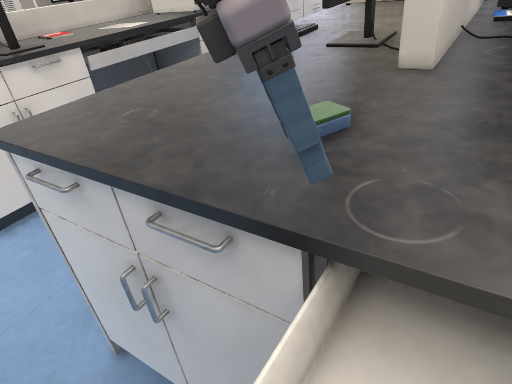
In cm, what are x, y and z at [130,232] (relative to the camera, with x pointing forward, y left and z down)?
(65.3, 23.3, 7.5)

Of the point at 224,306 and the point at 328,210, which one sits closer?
the point at 328,210

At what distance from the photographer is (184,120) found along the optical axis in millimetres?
710

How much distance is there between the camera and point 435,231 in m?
0.357

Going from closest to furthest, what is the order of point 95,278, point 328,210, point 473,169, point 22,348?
1. point 328,210
2. point 473,169
3. point 95,278
4. point 22,348

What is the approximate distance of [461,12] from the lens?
1010 mm

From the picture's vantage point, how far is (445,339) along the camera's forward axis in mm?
440

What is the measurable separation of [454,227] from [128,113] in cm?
68.2

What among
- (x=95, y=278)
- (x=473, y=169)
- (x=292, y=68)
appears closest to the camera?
(x=292, y=68)

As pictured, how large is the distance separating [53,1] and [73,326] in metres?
3.880

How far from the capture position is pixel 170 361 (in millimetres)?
916

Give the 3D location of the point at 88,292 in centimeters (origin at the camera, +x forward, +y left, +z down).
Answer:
(101.0, 48.0, 28.8)

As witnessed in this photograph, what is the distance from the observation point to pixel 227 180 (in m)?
0.488

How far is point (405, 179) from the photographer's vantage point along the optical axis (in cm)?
44.3

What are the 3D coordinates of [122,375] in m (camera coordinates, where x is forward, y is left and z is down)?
(1.142, 0.433, 0.595)

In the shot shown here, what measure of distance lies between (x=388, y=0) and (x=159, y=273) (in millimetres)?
1959

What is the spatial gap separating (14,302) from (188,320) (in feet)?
3.824

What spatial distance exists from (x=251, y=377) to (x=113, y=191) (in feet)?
1.445

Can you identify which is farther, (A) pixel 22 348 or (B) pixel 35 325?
(B) pixel 35 325

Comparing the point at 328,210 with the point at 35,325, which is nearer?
the point at 328,210

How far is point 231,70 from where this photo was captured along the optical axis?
102.3 centimetres

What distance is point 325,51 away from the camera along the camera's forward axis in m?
1.102

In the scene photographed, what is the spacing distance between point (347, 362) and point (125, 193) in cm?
41.9
